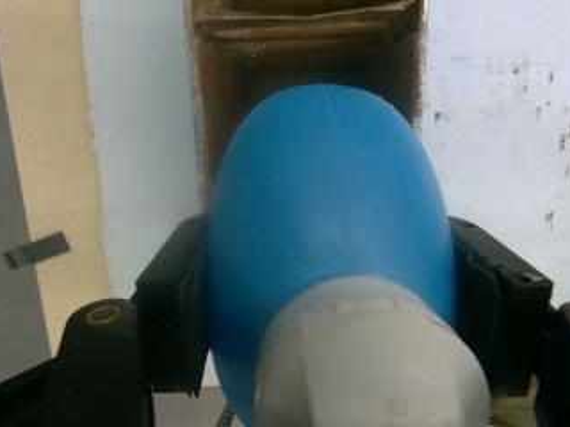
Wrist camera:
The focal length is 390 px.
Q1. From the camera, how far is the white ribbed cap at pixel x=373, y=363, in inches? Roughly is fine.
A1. 2 in

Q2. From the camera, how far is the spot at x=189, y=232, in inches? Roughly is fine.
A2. 4 in

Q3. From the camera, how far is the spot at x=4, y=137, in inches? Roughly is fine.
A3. 39 in

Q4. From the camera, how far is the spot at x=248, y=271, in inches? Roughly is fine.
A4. 3 in

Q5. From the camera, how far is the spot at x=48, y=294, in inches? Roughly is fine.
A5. 16 in

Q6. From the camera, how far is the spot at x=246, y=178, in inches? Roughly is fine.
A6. 3 in

